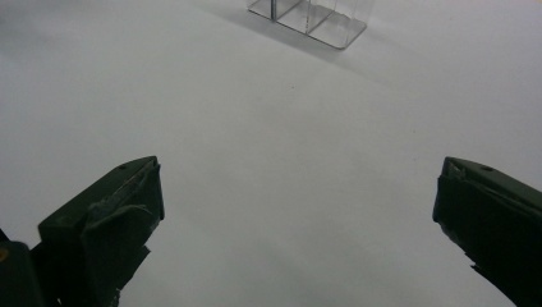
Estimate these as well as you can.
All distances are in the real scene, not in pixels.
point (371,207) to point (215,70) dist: 182 millimetres
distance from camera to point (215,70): 262 millimetres
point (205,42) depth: 285 millimetres
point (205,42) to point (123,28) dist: 97 millimetres
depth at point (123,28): 300 millimetres
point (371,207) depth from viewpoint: 187 millimetres
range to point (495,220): 67 millimetres
